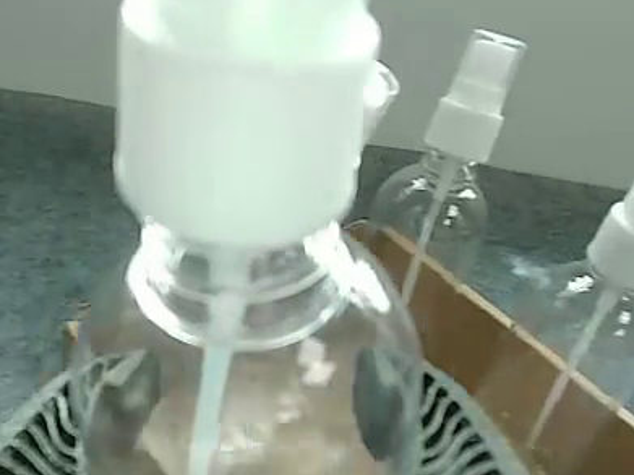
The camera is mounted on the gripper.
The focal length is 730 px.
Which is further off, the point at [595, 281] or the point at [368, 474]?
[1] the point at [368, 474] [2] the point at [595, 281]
[2] the point at [595, 281]
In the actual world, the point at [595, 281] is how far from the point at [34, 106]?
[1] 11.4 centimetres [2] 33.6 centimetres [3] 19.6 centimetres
[2] 33.6 centimetres
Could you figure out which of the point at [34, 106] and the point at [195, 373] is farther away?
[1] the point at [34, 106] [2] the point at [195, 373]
[1] the point at [34, 106]
